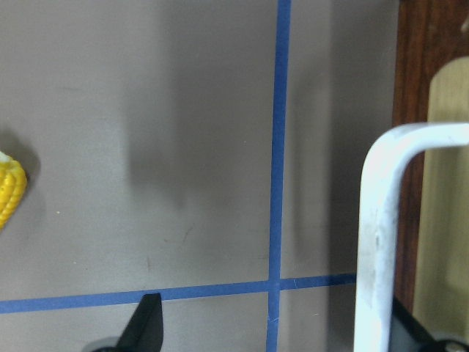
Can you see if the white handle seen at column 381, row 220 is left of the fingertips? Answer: Nope
